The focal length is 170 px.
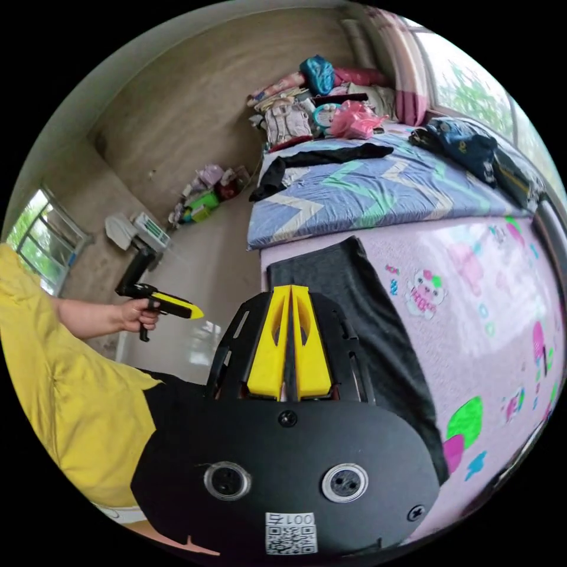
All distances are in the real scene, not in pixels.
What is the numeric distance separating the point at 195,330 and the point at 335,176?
5.365 feet

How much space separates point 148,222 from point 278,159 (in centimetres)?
261.9

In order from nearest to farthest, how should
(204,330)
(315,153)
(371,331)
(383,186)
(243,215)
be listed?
(371,331), (383,186), (315,153), (204,330), (243,215)

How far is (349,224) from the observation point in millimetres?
516

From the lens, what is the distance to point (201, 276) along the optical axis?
174.9cm

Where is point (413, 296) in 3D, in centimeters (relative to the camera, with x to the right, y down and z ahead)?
(33.7, 1.7, 36.4)

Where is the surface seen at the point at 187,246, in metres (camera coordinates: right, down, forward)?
(-1.456, -0.637, 2.177)

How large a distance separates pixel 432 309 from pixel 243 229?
197.7cm

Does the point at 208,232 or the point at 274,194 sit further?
the point at 208,232

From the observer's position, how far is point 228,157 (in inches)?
80.79

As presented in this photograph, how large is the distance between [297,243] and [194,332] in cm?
139.1

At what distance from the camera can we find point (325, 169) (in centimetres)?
67.9

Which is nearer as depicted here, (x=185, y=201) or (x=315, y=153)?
(x=315, y=153)

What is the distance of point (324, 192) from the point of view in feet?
1.944

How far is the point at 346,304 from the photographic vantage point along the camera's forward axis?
0.401 metres

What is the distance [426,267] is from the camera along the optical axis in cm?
38.3

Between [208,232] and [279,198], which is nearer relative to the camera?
[279,198]

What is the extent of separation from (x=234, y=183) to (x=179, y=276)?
1.670 m

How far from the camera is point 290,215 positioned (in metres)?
0.579

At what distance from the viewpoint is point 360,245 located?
468 mm

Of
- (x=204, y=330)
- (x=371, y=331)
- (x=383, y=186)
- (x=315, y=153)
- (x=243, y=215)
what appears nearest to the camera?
(x=371, y=331)

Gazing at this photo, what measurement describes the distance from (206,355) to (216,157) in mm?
2777

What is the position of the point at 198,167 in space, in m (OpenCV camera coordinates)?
(-1.425, -1.986, 2.060)
